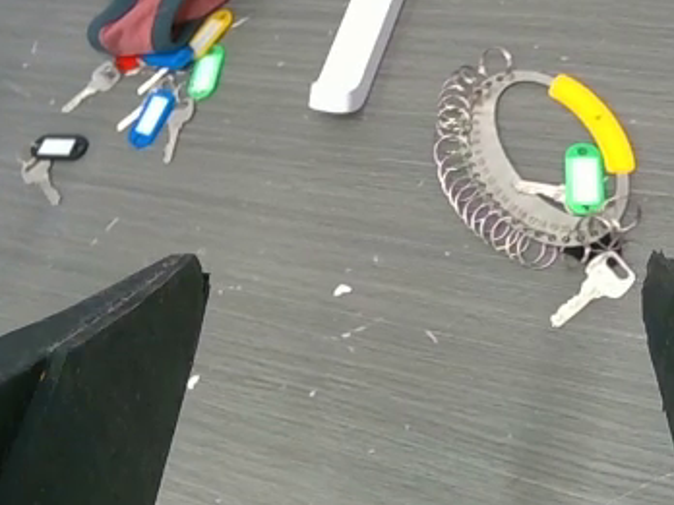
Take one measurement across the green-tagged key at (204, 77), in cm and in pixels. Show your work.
Physical size ≈ 4.5 cm
Opposite edges: (194, 99), (220, 47)
Apparent size = √((220 - 194)² + (99 - 47)²) = 58 px
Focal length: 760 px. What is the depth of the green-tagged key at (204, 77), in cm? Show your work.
Distance = focal length · physical size / apparent size = 760 · 4.5 / 58 = 59.0 cm
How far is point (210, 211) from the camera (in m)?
0.513
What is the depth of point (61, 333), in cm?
10.3
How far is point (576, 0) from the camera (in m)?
0.511
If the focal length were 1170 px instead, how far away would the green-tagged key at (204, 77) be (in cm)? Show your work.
Distance = focal length · physical size / apparent size = 1170 · 4.5 / 58 = 90.8 cm
